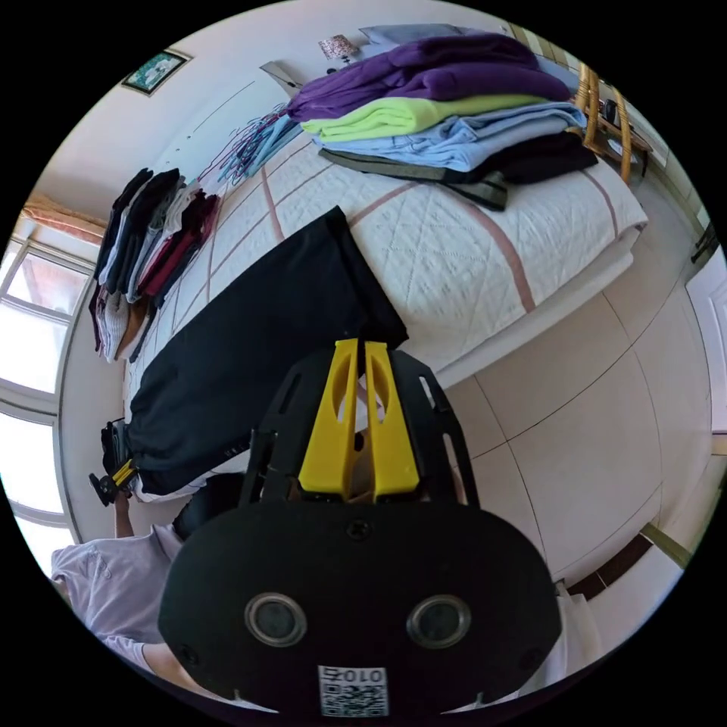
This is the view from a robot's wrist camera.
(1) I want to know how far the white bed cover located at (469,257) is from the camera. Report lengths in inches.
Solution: The depth is 5.7 inches.
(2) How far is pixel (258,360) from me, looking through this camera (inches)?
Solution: Roughly 8.9 inches.
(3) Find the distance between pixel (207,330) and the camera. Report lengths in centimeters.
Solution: Roughly 27.6 centimeters.
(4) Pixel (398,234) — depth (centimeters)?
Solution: It's roughly 16.8 centimeters from the lens.
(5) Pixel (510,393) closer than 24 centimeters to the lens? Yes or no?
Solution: no
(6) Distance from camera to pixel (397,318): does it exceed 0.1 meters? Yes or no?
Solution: yes
